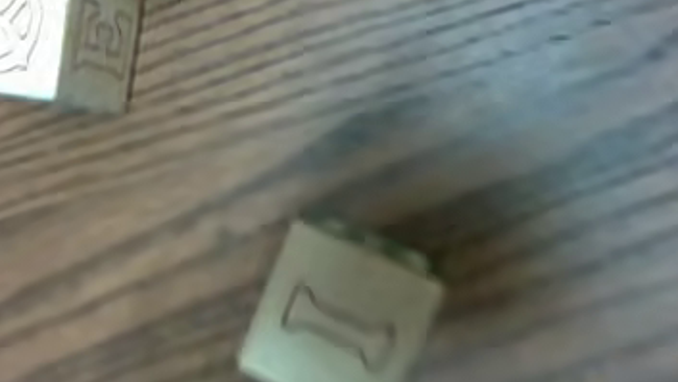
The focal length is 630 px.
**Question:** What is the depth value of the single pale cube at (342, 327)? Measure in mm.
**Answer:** approx. 112 mm

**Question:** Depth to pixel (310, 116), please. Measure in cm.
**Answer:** approx. 14.5 cm

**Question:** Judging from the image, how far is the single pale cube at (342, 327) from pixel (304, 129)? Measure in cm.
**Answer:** approx. 5.1 cm

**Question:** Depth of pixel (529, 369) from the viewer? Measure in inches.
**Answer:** approx. 5.4 in

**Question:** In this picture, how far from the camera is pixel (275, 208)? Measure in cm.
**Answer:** approx. 14.6 cm

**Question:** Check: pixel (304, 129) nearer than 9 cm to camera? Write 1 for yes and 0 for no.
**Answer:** 0

